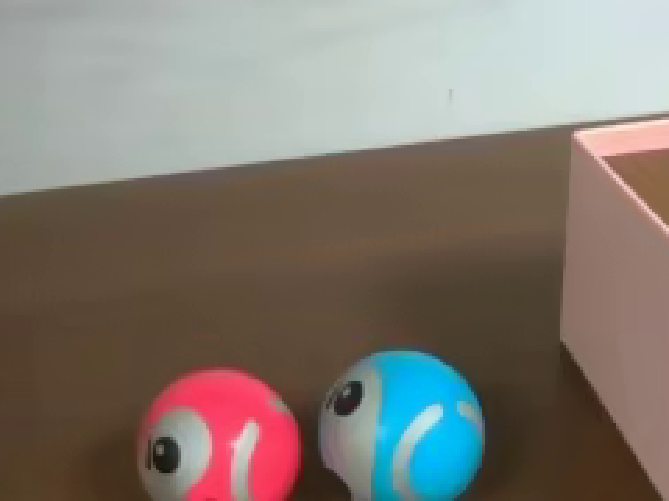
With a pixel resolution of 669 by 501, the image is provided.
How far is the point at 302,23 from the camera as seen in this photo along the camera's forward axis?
1.934ft

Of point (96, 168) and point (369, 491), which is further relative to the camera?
point (96, 168)

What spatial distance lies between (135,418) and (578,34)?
397mm

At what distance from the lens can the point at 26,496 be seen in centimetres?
35.6

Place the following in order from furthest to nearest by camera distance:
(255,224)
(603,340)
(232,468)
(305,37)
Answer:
(305,37)
(255,224)
(603,340)
(232,468)

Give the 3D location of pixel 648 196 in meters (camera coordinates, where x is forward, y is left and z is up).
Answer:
(0.379, -0.132, 0.023)

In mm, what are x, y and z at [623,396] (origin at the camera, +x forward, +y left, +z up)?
(353, -114, -58)

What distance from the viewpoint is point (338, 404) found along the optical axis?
1.021 ft

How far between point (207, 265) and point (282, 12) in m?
0.180

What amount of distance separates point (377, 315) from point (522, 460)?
0.406 feet

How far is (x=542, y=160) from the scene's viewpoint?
0.595m

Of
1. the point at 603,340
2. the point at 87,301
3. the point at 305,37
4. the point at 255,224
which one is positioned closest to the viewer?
the point at 603,340

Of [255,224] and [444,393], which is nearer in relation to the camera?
[444,393]

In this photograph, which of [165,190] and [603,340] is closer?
[603,340]

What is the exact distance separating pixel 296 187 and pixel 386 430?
31.1cm

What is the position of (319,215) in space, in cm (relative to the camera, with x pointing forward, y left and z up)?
(55.4, 0.9, 2.0)

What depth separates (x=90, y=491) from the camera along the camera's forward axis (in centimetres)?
35.6

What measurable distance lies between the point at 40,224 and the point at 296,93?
186mm

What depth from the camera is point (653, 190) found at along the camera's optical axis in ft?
1.243

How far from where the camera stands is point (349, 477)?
0.305m

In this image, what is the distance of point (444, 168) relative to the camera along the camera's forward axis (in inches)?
23.44

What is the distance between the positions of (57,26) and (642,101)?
39.6 centimetres

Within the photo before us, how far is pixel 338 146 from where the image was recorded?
24.86 inches
